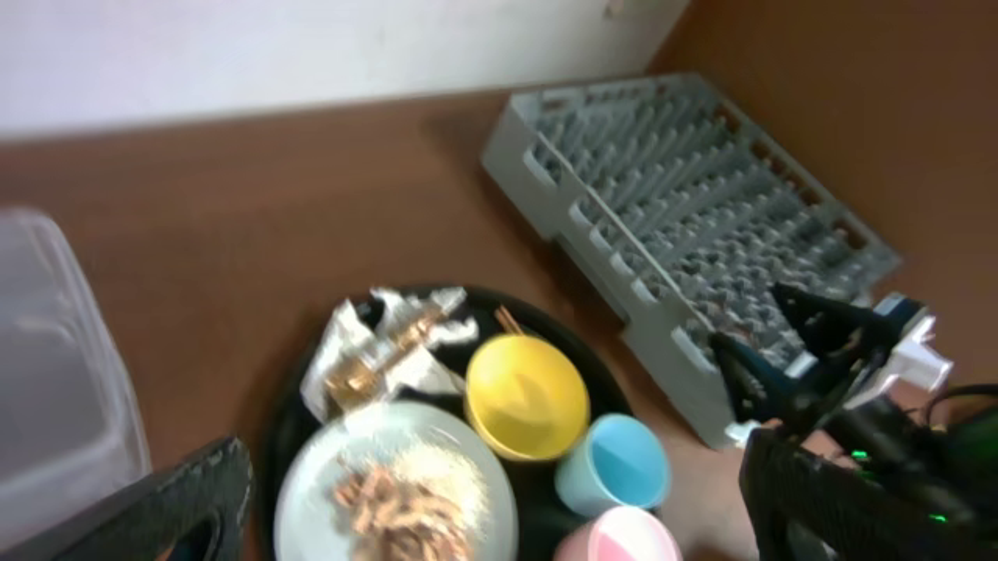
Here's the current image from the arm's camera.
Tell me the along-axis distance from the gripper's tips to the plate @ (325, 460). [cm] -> 22.5
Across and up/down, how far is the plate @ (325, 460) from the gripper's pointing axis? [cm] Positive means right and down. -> -13.9, 23.0
